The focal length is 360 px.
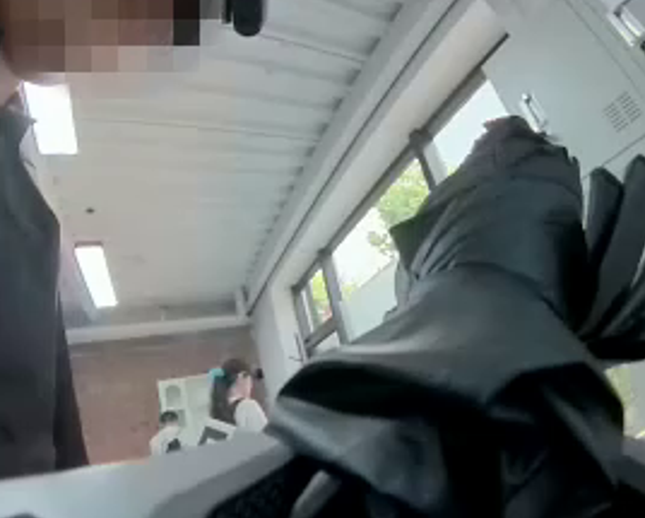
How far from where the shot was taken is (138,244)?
331.0 cm

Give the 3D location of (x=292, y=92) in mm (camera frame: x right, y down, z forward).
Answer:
(-221, -995, 2180)

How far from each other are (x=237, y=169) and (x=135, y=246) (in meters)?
1.305

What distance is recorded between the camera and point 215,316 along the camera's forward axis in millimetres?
4612

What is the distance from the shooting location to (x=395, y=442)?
0.081 meters

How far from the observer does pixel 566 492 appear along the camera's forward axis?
62 mm

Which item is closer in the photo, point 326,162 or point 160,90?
point 160,90

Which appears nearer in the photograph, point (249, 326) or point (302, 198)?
point (302, 198)

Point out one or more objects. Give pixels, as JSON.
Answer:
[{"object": "umbrella", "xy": [492, 333]}]

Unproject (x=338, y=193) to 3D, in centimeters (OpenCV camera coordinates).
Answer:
(10.7, -49.3, 280.9)

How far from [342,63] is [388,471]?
2.280 m

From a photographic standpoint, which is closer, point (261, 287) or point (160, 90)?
point (160, 90)

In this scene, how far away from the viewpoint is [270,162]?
276.0 cm

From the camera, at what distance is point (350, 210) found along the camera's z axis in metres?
3.080

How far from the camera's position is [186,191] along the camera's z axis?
9.308 ft

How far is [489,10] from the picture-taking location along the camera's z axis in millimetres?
1414

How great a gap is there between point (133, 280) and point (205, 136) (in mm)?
2142

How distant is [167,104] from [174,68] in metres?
0.256
